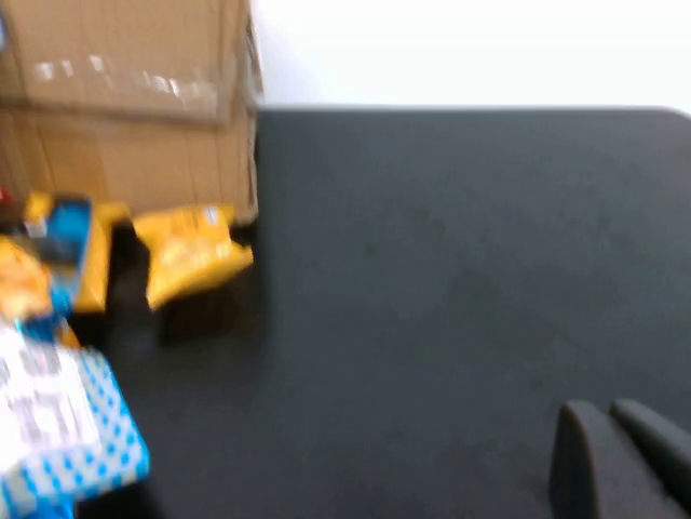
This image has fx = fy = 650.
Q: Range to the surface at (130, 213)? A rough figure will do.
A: Around 0.48 meters
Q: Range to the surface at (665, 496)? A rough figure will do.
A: Around 0.09 meters
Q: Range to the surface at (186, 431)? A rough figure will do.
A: Around 0.36 meters
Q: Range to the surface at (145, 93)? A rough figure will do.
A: Around 0.40 meters
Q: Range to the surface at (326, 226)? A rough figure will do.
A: Around 0.51 meters
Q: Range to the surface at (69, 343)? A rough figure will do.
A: Around 0.39 meters
